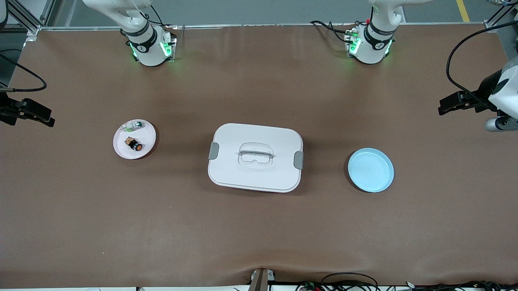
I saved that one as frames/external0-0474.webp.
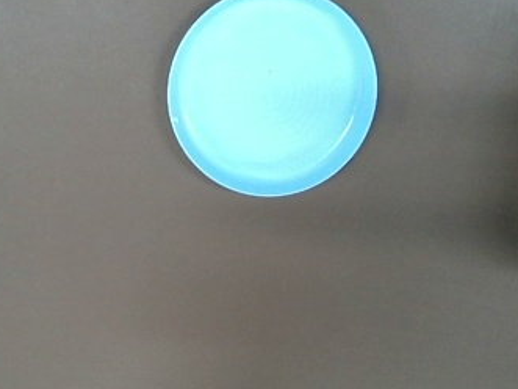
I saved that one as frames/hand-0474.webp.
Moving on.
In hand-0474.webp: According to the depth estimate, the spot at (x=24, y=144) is 56 cm from the camera.
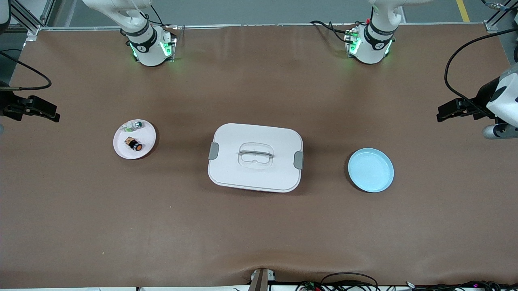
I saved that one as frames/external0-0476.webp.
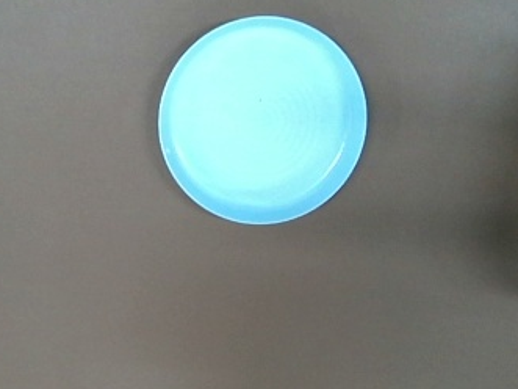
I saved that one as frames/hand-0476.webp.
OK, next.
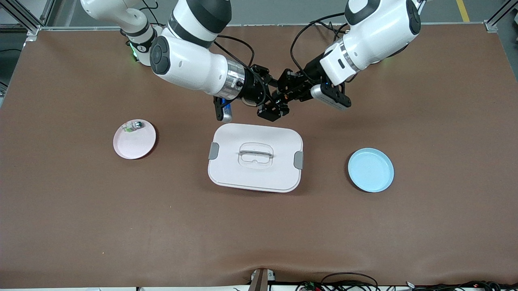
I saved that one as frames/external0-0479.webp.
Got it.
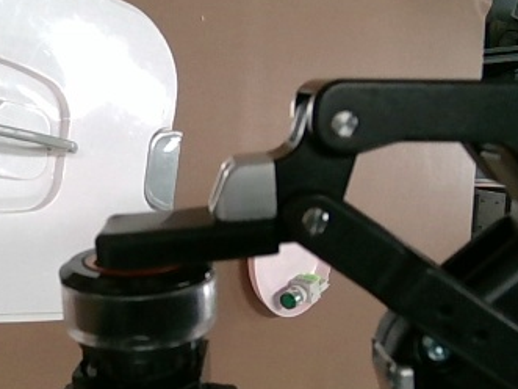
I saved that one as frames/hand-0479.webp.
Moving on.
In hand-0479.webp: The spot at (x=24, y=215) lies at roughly 38 cm from the camera.
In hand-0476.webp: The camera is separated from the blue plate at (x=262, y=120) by 56 cm.
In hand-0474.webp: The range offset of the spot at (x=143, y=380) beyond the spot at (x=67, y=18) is 10 cm.
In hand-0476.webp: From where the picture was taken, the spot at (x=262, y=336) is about 62 cm away.
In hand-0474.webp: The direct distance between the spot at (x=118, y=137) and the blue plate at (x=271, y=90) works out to 15 cm.
